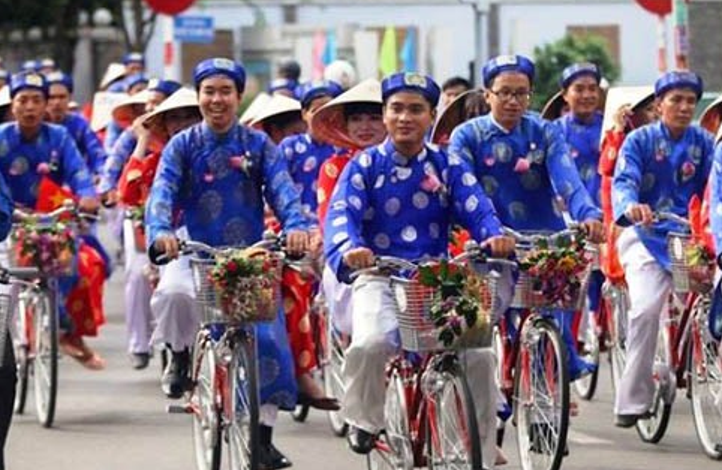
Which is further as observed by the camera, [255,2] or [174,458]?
[255,2]

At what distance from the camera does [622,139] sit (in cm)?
1528

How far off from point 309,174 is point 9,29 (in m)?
47.2

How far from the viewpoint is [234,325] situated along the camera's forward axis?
1158cm

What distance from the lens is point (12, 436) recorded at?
14.3 meters

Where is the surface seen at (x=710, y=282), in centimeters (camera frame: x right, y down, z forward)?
(162, 22, 1261)

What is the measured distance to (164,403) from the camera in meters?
15.9

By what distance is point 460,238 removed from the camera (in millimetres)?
12449

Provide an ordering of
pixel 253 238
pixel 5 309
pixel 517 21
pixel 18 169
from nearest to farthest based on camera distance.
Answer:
pixel 5 309, pixel 253 238, pixel 18 169, pixel 517 21

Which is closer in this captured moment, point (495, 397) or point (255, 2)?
point (495, 397)

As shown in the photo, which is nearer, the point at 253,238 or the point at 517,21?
the point at 253,238

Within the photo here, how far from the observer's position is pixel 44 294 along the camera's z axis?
15.2 m

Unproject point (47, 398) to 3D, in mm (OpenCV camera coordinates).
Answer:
(-1711, 894, 14829)

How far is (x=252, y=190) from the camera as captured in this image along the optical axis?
12.5 meters

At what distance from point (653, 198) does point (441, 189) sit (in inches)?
124

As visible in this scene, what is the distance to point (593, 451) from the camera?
13.5 m

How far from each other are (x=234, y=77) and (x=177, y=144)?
1.37 feet

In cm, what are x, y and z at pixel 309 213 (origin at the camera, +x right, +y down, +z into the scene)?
(-29, -12, 1548)

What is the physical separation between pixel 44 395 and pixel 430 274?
17.5 ft

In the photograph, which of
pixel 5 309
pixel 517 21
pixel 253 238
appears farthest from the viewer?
pixel 517 21

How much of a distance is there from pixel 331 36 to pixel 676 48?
2999cm

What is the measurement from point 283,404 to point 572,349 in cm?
188

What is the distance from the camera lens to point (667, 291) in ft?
44.4
